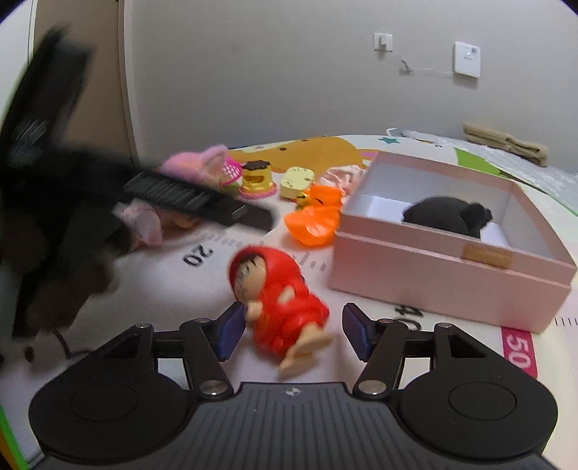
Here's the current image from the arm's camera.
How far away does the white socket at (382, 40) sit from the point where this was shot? 35.1 inches
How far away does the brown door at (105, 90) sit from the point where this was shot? 42.3 inches
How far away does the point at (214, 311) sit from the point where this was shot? 7.7 inches
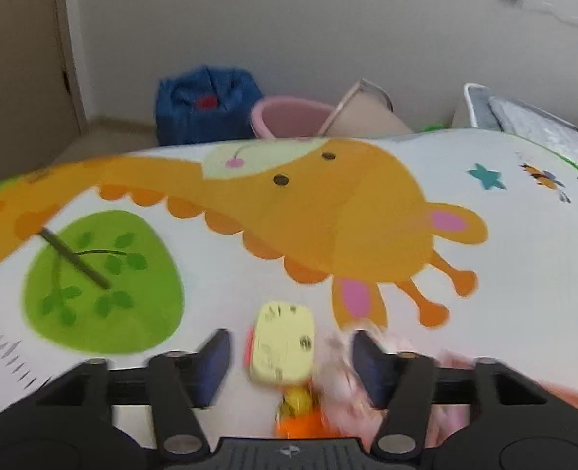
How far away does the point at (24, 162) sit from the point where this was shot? 46.2 inches
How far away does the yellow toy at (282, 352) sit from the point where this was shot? 8.2 inches
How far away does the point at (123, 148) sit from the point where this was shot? 54.0 inches
